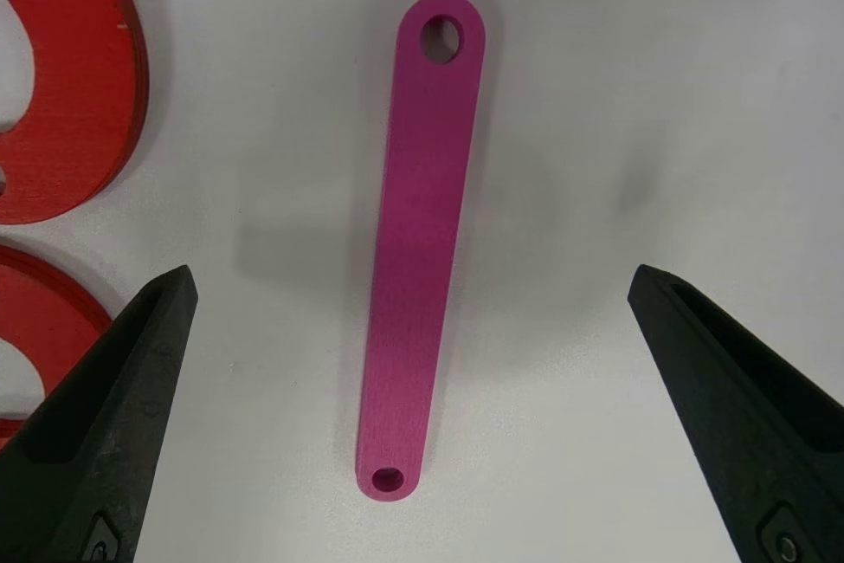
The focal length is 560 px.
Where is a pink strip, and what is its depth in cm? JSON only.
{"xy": [435, 87], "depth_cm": 11.5}
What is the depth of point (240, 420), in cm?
15.6
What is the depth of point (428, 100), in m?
0.116
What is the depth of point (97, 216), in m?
0.131
